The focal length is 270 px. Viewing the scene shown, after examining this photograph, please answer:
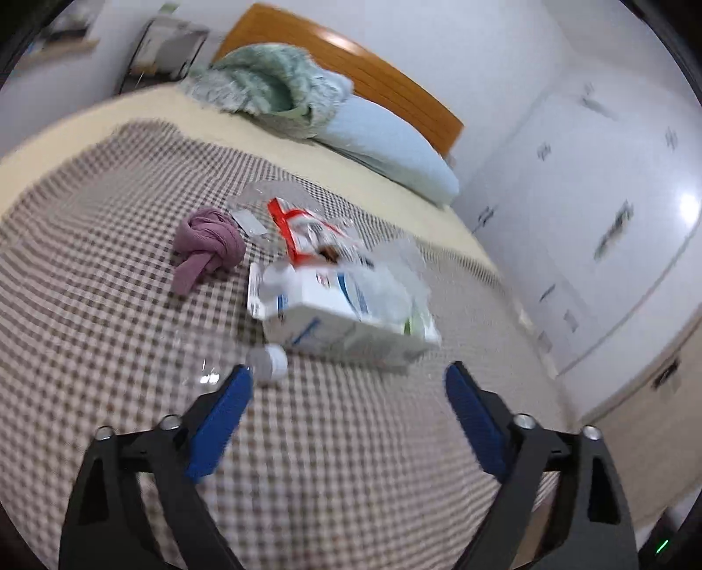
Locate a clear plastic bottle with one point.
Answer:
(219, 364)

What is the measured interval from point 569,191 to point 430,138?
1.081 m

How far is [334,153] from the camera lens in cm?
101.8

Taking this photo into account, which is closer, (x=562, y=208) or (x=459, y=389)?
(x=459, y=389)

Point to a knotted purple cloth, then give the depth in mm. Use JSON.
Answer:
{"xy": [205, 250], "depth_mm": 231}

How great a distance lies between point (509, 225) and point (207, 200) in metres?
1.984

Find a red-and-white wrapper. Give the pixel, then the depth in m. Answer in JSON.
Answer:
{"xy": [303, 232], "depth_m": 0.239}

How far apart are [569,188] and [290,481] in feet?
6.843

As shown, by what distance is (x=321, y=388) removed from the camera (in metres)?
0.254

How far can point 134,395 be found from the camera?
14.5 centimetres

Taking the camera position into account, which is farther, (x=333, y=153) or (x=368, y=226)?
(x=333, y=153)

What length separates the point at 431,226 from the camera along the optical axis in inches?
39.99

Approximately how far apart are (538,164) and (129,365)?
7.747 ft

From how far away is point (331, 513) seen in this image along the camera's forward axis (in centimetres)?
16.6

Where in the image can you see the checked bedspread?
(109, 307)

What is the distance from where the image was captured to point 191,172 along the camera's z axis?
1.163 ft

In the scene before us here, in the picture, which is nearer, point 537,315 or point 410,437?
point 410,437

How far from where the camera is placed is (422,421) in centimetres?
30.1

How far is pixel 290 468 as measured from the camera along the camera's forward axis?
18.1 centimetres

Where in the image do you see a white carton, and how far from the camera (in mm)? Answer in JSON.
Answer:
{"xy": [342, 324], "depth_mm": 243}

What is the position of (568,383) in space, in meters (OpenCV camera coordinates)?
(1.231, 0.488, 1.080)

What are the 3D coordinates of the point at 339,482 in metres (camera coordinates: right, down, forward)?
(-0.007, 0.158, 0.192)
